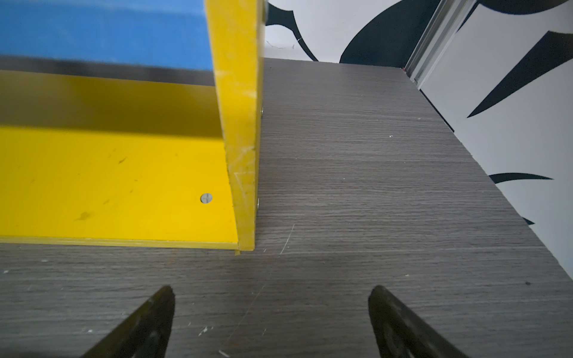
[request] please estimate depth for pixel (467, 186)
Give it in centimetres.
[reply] 21.9 cm from the camera.
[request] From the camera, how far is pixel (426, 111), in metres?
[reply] 0.300 m, roughly.
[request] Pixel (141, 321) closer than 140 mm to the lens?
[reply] yes
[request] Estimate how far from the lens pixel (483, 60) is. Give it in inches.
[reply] Around 11.8 in.
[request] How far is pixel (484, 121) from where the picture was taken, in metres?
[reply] About 0.297 m from the camera.
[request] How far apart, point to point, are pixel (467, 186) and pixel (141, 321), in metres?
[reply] Estimated: 0.301 m.
